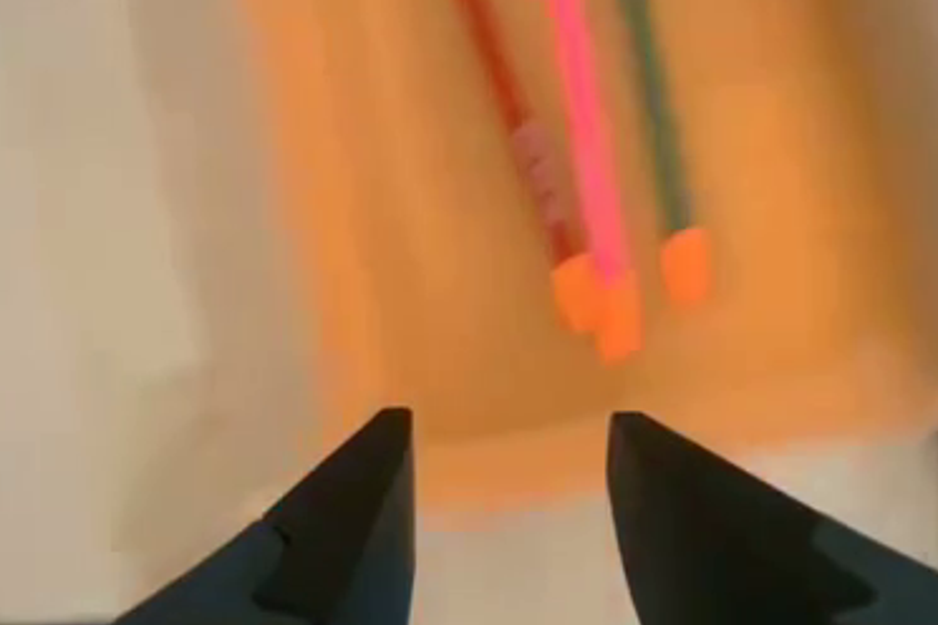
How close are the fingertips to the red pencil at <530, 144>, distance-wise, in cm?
The red pencil at <530, 144> is 19.0 centimetres away.
